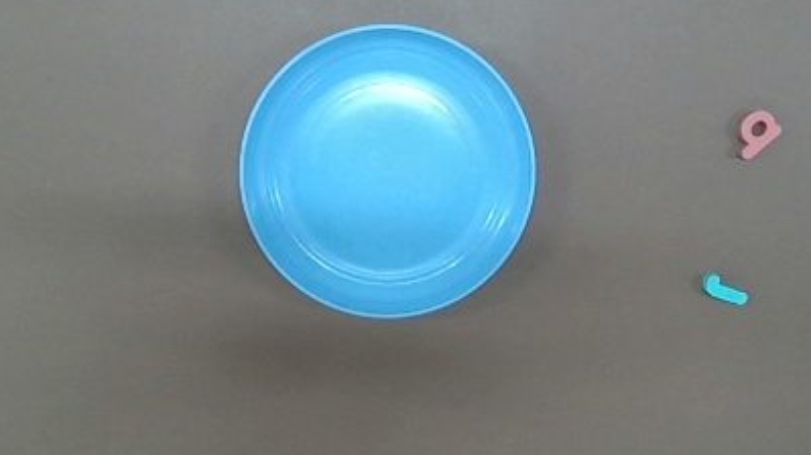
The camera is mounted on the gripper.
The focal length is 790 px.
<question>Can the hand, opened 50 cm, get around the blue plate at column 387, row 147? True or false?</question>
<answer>True</answer>
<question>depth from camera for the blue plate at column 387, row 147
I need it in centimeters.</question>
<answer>54.0</answer>
